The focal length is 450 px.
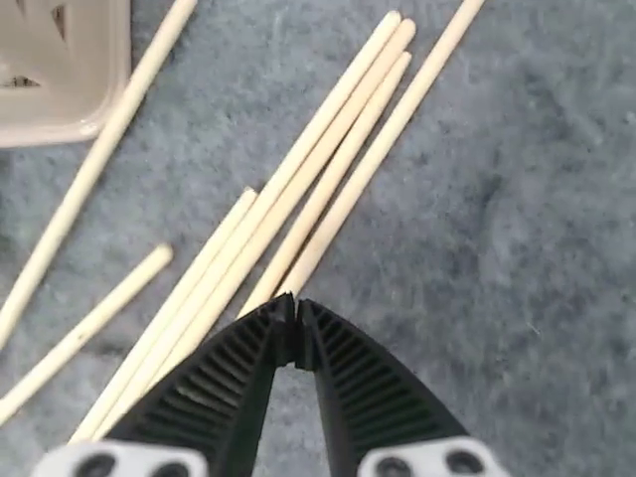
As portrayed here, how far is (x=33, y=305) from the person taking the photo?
15.2cm

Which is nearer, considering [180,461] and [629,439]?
[180,461]

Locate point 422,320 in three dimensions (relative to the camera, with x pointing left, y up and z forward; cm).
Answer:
(-3.2, -2.6, 13.4)

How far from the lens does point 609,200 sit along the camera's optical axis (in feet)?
0.423

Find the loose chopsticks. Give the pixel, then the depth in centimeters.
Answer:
(328, 188), 13.8 centimeters

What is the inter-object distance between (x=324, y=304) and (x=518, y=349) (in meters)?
0.057

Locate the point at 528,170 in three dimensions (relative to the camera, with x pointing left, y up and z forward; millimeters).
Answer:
(-63, 19, 133)

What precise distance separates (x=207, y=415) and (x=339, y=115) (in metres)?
0.094

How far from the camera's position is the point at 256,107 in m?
0.146

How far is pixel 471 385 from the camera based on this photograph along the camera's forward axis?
0.131 meters

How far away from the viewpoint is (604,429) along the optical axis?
125 mm

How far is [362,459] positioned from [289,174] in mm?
86

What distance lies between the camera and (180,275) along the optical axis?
5.68 inches

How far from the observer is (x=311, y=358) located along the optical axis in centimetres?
11.2

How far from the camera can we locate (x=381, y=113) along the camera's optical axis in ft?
0.459

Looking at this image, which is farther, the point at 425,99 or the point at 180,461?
the point at 425,99

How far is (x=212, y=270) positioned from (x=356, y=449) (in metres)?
0.076

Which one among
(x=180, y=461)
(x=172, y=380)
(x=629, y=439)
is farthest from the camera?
(x=629, y=439)
